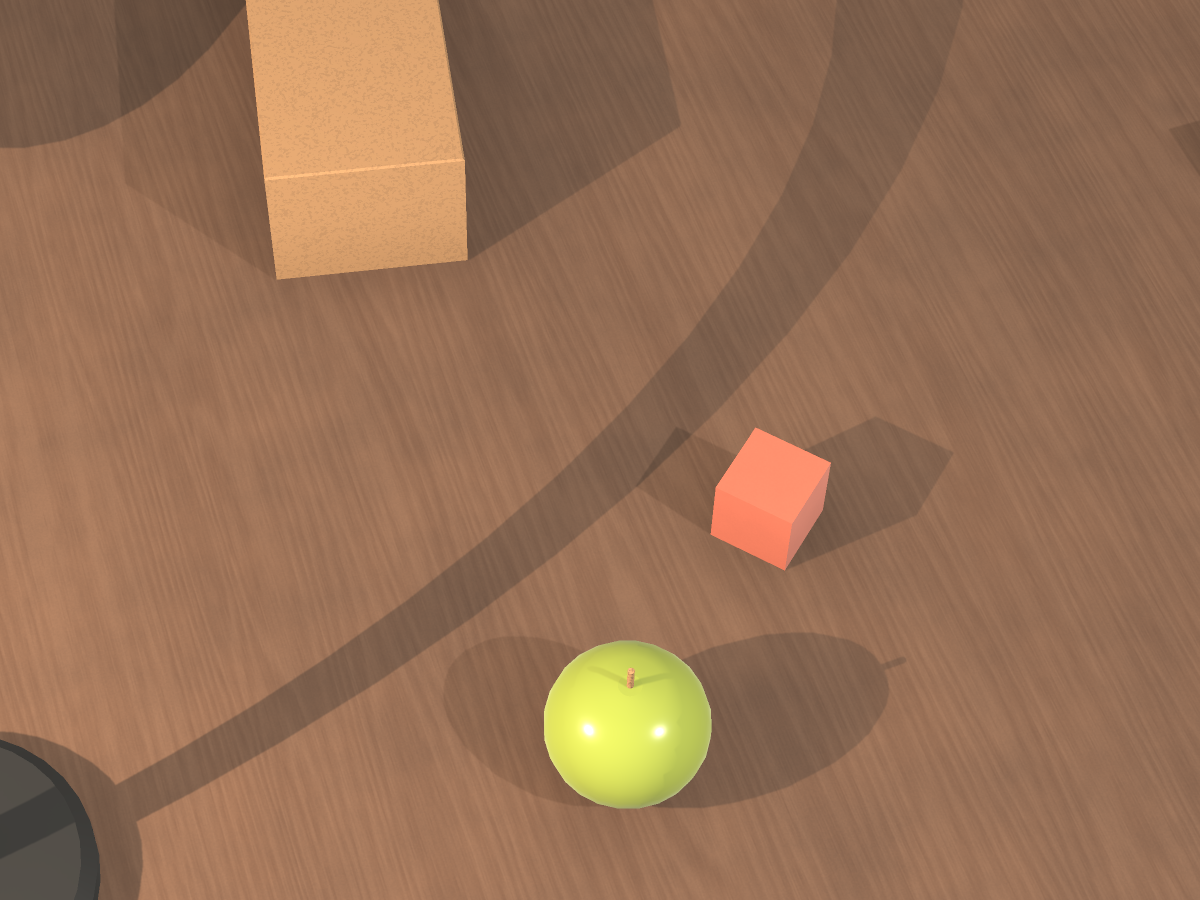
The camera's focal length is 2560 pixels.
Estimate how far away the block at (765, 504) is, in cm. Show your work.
Real size ≈ 4.5 cm
Edge pixels: (744, 550), (794, 446)
Size in the image = √((794 - 744)² + (550 - 446)²) = 115 px
Depth = focal length × real size / size in the image = 2560 × 4.5 / 115 = 100.2 cm
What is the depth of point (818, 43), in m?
1.151
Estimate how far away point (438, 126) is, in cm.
103.1
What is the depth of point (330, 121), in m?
1.031
